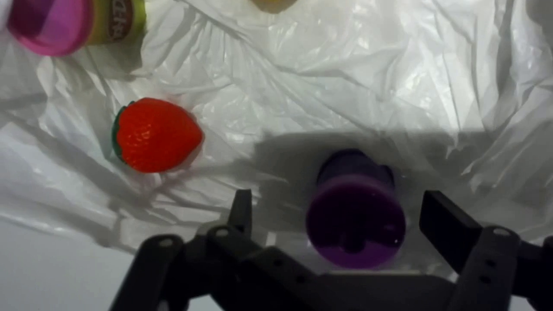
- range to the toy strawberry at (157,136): 17.1 cm
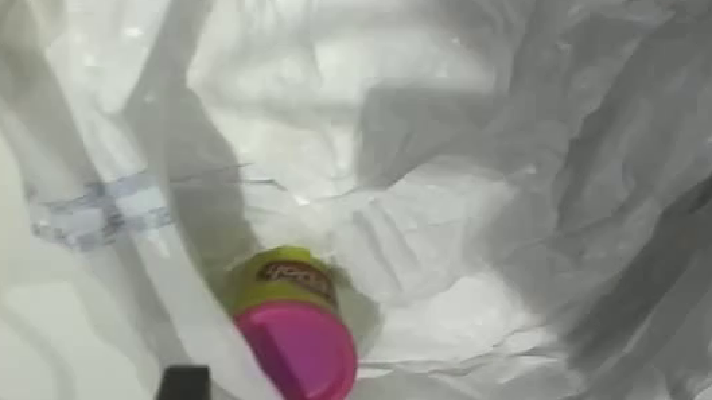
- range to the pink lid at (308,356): 34.1 cm
